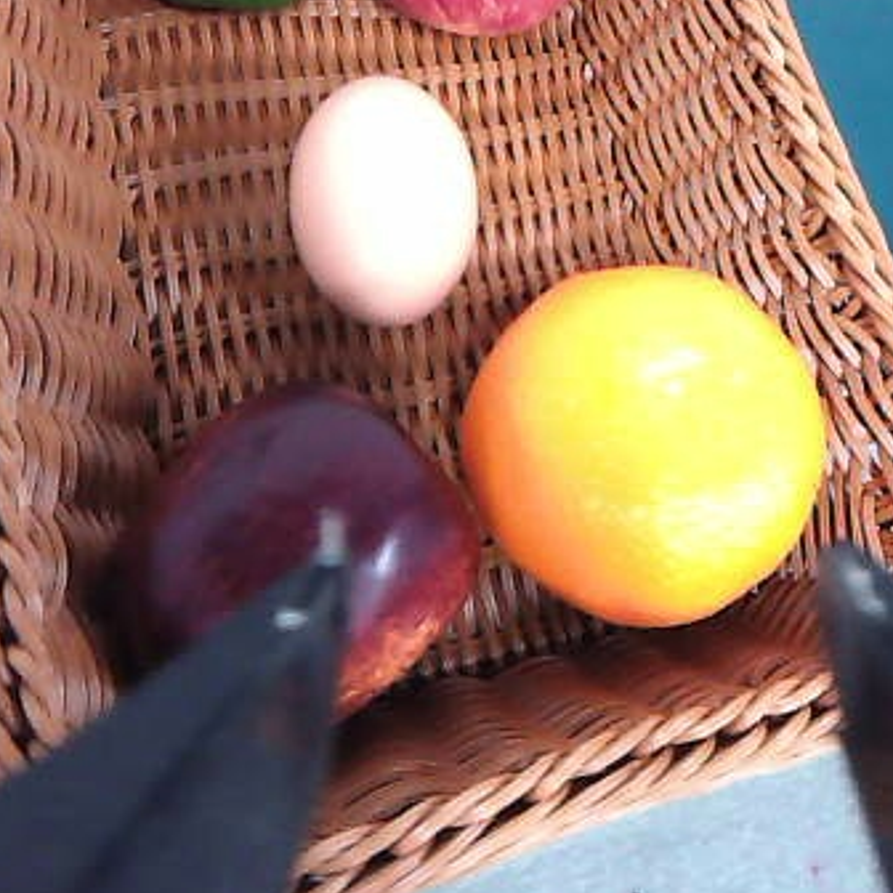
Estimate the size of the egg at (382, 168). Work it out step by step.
Actual span ~ 5.9 cm
Opposite edges: (382, 75), (382, 325)
Span in pixels = 325 - 75 = 250 px
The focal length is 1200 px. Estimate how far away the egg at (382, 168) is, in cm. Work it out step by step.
Distance = focal length * actual span / span in pixels = 1200 * 5.9 / 250 = 28.3 cm
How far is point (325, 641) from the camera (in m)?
0.112
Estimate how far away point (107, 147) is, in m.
0.295
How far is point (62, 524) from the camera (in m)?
0.222
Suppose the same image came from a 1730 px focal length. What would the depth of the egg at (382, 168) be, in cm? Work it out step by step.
Distance = focal length * actual span / span in pixels = 1730 * 5.9 / 250 = 40.8 cm
